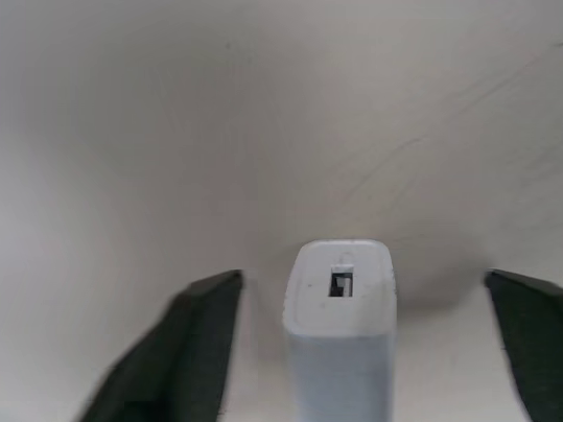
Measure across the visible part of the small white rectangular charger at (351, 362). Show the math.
Physical size: about 2.1 cm
Edge pixels: (288, 362), (393, 362)
Apparent size = 393 - 288 = 105 px
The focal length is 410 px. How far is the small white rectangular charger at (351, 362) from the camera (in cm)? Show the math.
Distance from the camera = focal length * physical size / apparent size = 410 * 2.1 / 105 = 8.2 cm
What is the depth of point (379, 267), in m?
0.091
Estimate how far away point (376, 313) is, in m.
0.082
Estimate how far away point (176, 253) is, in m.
0.107
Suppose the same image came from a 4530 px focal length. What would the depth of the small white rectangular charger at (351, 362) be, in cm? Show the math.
Distance from the camera = focal length * physical size / apparent size = 4530 * 2.1 / 105 = 90.6 cm
